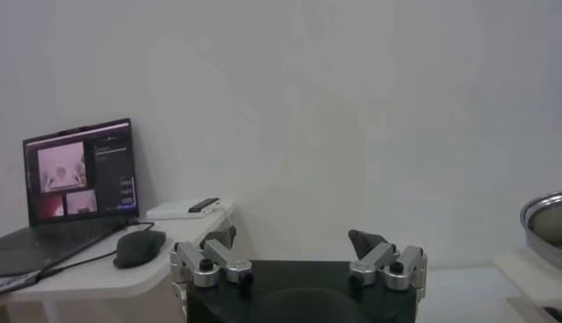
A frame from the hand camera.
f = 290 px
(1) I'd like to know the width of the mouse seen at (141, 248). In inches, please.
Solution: 3.1
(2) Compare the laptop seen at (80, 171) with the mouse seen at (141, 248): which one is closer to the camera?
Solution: mouse
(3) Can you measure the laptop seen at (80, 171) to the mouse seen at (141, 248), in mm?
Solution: 449
